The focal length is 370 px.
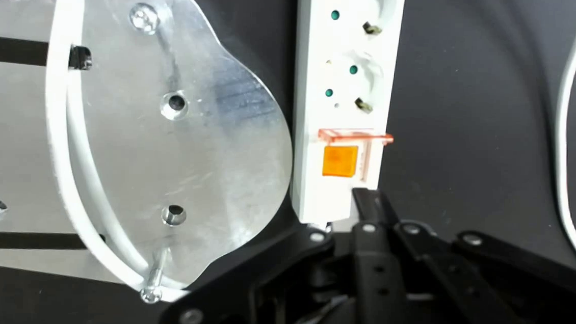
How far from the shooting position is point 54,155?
20.1 cm

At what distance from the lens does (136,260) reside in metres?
0.252

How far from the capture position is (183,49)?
0.206m

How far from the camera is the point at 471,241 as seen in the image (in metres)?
0.117

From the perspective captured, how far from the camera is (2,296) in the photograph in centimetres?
26.8

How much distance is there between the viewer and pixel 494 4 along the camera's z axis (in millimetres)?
236

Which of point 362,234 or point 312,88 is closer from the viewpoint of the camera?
point 362,234

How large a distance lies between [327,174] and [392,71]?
0.070 m

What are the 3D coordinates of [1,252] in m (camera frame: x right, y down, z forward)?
(-0.174, 0.055, 0.234)

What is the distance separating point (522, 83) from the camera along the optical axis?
0.258 m

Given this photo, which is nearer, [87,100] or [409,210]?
[87,100]

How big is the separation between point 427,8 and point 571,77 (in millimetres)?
109

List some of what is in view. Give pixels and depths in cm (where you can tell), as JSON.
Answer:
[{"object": "extension cord", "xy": [325, 200]}, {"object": "looped white cable", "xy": [58, 114]}, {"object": "metal plate", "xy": [218, 155], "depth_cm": 23.2}]

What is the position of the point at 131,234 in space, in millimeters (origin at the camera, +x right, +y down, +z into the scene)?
(-102, 48, 247)

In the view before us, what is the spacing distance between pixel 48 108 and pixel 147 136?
0.162ft

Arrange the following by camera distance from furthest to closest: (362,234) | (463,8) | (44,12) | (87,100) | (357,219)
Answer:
(463,8) > (87,100) > (44,12) > (357,219) > (362,234)

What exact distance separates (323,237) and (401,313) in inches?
1.75

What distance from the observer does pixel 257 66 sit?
0.232 metres
